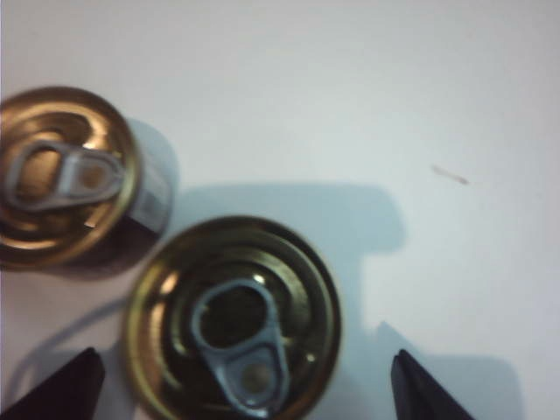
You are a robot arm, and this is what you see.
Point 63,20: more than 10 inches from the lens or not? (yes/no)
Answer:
No.
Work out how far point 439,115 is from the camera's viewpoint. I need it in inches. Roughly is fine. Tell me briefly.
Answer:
Maybe 6 inches.
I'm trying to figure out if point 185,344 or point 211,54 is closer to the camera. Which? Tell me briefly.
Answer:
Point 185,344 sits closer.
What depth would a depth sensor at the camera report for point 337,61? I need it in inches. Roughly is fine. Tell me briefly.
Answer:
6 inches.
